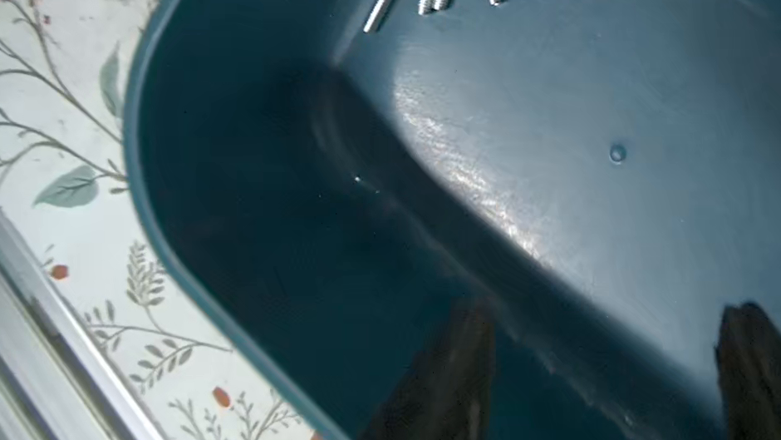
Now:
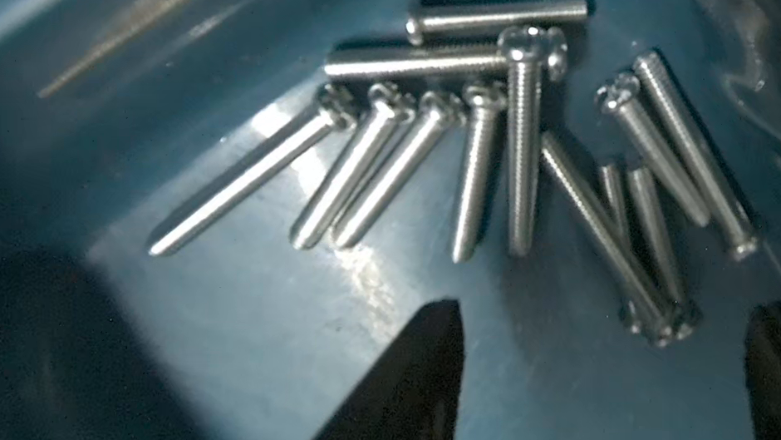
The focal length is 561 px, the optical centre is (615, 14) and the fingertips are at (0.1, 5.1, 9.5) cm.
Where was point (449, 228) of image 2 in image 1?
out of view
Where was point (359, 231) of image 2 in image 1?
out of view
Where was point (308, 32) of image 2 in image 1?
out of view
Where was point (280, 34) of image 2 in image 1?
out of view
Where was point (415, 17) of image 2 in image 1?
out of view
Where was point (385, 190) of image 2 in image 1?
out of view
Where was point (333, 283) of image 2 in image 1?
[444, 31]
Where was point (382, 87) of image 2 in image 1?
out of view
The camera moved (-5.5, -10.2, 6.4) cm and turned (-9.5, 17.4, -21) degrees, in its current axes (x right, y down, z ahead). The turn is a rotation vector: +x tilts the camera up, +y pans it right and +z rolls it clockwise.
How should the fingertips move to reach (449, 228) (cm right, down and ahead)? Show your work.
Same point in image 1: out of view, so can't triangulate
Estimated depth ≈ 11.1 cm
Right of the camera ≈ -3.3 cm
Down from the camera ≈ 3.9 cm
From the fingertips = (right, down, depth) − fingertips = (-3.3, 3.9, 11.1) − (0.1, 5.1, 9.5) = (-3.4, -1.2, 1.6) cm
Would closing now pinch that exact spot? no
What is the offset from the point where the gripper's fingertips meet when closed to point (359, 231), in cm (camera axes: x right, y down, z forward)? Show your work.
Same point in image 1: out of view, so can't triangulate
Estimated depth ≈ 10.7 cm
Right of the camera ≈ -4.9 cm
Down from the camera ≈ 3.9 cm
From the fingertips = (right, down, depth) − fingertips = (-4.9, 3.9, 10.7) − (0.1, 5.1, 9.5) = (-5.0, -1.2, 1.2) cm
Would closing now pinch that exact spot? no
